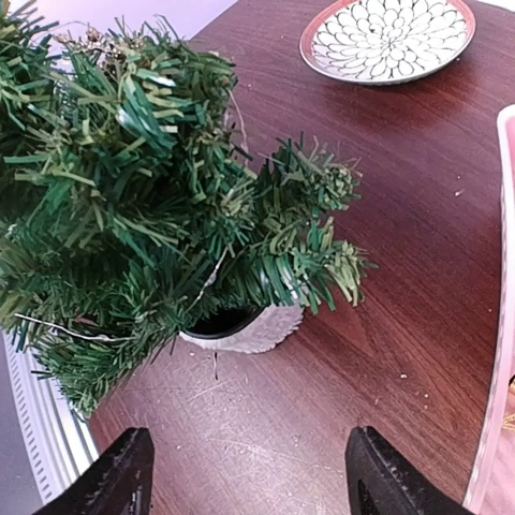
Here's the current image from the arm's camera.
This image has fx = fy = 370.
> Is the patterned plate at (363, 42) positioned to the left or right of the gripper in this frame? Answer in a sentence.
That's right.
> What's the along-axis gap between the gripper tips and the patterned plate (millimeters)? Tell me briefly.
About 381 mm along the axis.
> Wrist camera view: which way, up or down, to aim the gripper at the patterned plate? Tell me briefly.
Up, in its own frame.
